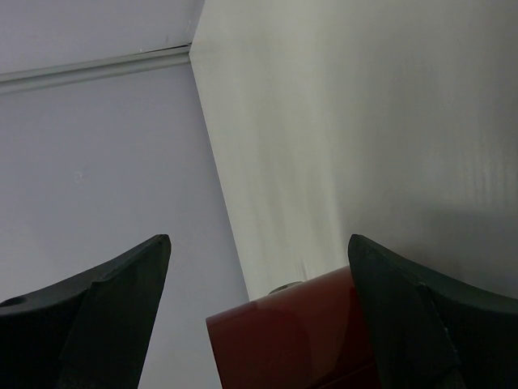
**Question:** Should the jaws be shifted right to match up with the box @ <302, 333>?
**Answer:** Yes

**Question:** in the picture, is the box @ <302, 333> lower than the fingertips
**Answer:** Yes

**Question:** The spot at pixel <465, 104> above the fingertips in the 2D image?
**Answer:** Yes

